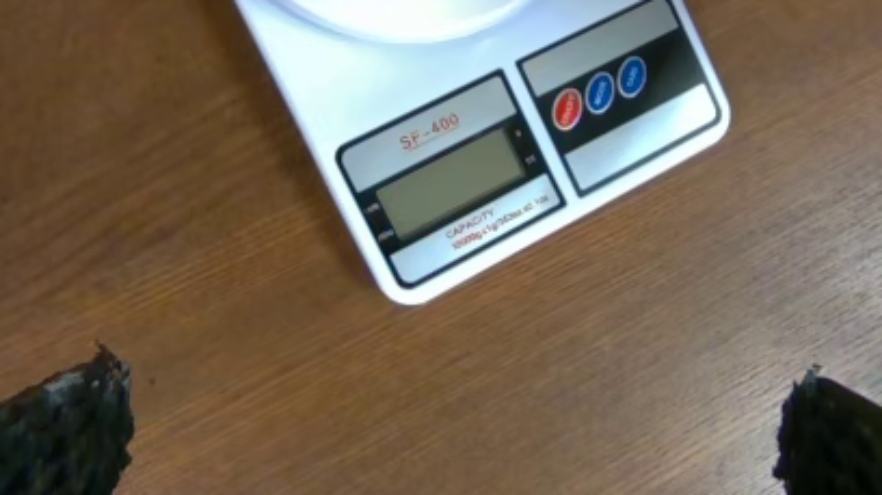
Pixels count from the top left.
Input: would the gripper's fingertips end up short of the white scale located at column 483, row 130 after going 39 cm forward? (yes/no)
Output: no
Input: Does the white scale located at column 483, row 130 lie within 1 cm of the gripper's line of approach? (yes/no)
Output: no
